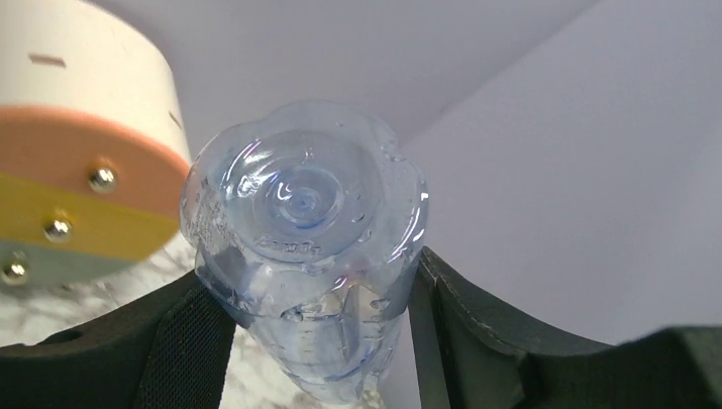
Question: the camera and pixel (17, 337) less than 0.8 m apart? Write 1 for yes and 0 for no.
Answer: 1

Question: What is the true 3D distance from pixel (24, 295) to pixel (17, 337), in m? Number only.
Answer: 0.047

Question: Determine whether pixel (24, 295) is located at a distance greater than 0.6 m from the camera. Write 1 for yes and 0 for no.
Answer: 0

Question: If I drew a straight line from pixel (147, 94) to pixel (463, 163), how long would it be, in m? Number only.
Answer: 0.657

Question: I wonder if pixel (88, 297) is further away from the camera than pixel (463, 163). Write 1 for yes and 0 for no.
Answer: 0

